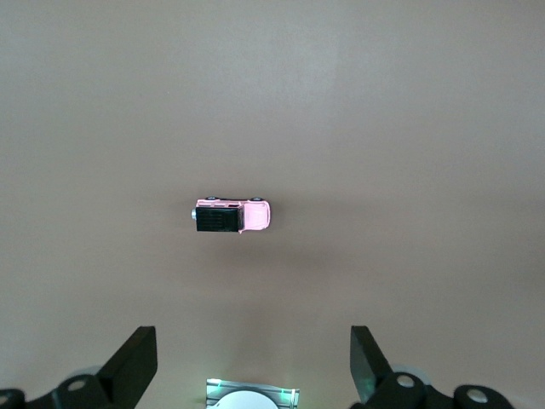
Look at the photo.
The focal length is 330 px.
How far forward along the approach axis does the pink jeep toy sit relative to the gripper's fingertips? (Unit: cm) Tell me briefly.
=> 38.2 cm from the fingertips.
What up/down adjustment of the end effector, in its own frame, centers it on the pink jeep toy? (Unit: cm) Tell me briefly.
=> 2.0 cm up in the wrist view.
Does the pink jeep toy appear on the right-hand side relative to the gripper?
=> No.
